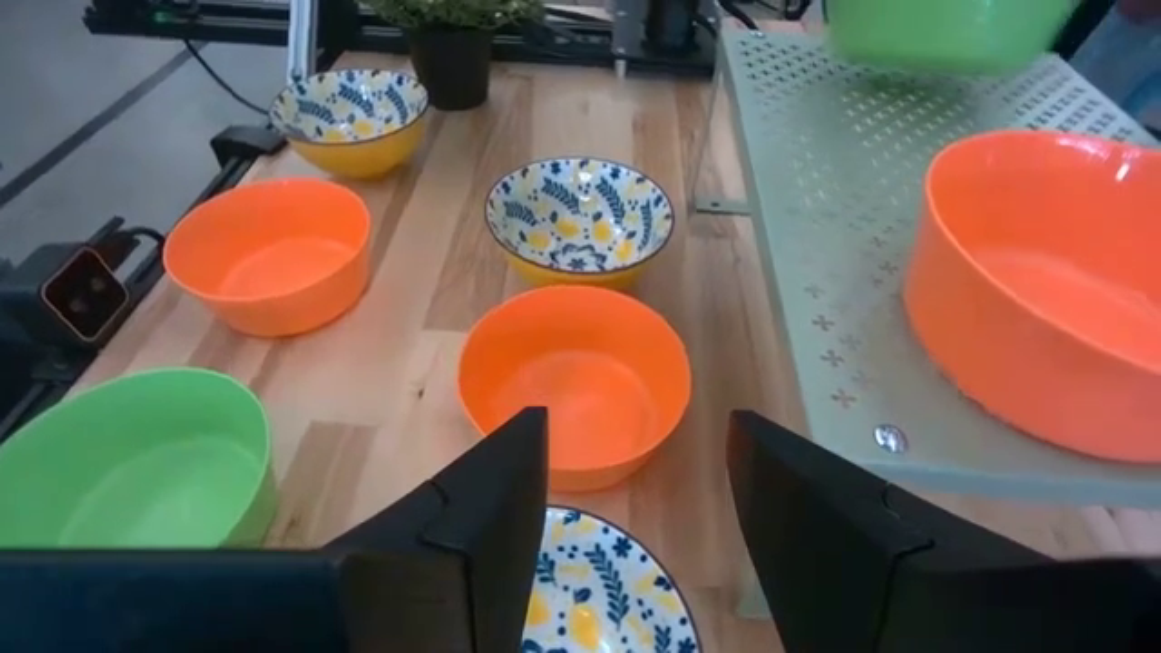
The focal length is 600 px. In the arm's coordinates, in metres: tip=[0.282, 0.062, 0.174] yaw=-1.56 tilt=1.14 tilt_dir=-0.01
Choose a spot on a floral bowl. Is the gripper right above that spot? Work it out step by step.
Floral bowl: at (606, 604)
Where the gripper would land: below the picture
Error right in the picture ≈ 0.007 m
Error up in the picture ≈ 0.030 m
Picture right, in the arm's axes = (cos(yaw), sin(yaw)) = (cos(-1.56), sin(-1.56)) = (0.011, -1.000)
Picture up, in the arm's axes = (-sin(yaw), cos(yaw)) = (1.000, 0.011)
Move = error right × picture right + error up × picture up = 0.007 × (0.011, -1.000) + 0.030 × (1.000, 0.011) = (0.030, -0.007) m
New position = tip + move = (0.282, 0.062) + (0.030, -0.007) = (0.312, 0.055) m
Length of the move = √(0.030² + (-0.007)²) = 0.031 m
Lined up (within 0.02 m)? 0.031 ≥ 0.02, so no
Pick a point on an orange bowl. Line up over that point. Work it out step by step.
Orange bowl: at (1034, 274)
Where the gripper would land: below the picture
Error right in the picture ≈ 0.147 m
Error up in the picture ≈ 0.094 m
Picture right, in the arm's axes = (cos(yaw), sin(yaw)) = (cos(-1.56), sin(-1.56)) = (0.011, -1.000)
Picture up, in the arm's axes = (-sin(yaw), cos(yaw)) = (1.000, 0.011)
Move = error right × picture right + error up × picture up = 0.147 × (0.011, -1.000) + 0.094 × (1.000, 0.011) = (0.096, -0.146) m
New position = tip + move = (0.282, 0.062) + (0.096, -0.146) = (0.378, -0.084) m
Length of the move = √(0.096² + (-0.146)²) = 0.175 m
Lined up already (within 0.02 m)? 0.175 ≥ 0.02, so no
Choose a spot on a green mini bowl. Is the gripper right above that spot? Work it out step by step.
Green mini bowl: at (135, 470)
Where the gripper would land: below the picture
Error right in the picture ≈ -0.227 m
Error up in the picture ≈ 0.095 m
Picture right, in the arm's axes = (cos(yaw), sin(yaw)) = (cos(-1.56), sin(-1.56)) = (0.011, -1.000)
Picture up, in the arm's axes = (-sin(yaw), cos(yaw)) = (1.000, 0.011)
Move = error right × picture right + error up × picture up = -0.227 × (0.011, -1.000) + 0.095 × (1.000, 0.011) = (0.093, 0.228) m
New position = tip + move = (0.282, 0.062) + (0.093, 0.228) = (0.375, 0.290) m
Length of the move = √(0.093² + 0.228²) = 0.246 m
Lined up (within 0.02 m)? 0.246 ≥ 0.02, so no
